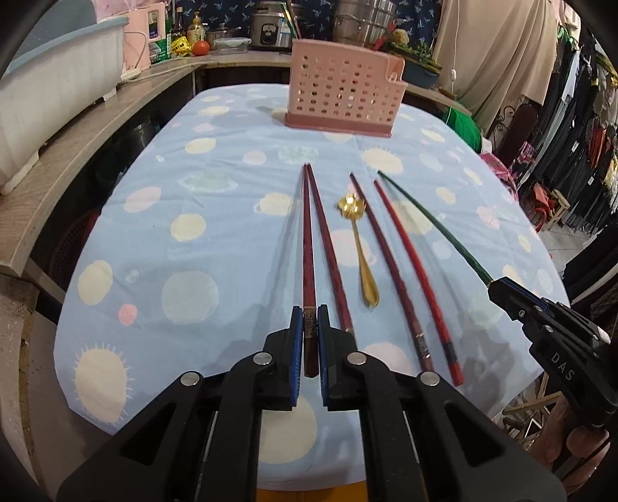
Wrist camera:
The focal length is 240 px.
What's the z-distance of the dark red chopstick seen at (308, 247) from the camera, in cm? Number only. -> 20.0
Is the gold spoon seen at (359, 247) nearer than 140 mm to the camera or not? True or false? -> false
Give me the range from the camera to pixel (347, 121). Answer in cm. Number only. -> 33.7
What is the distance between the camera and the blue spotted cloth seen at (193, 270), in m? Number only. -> 0.175
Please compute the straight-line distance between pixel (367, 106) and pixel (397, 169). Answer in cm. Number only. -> 11.8
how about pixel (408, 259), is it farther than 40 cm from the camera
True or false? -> false
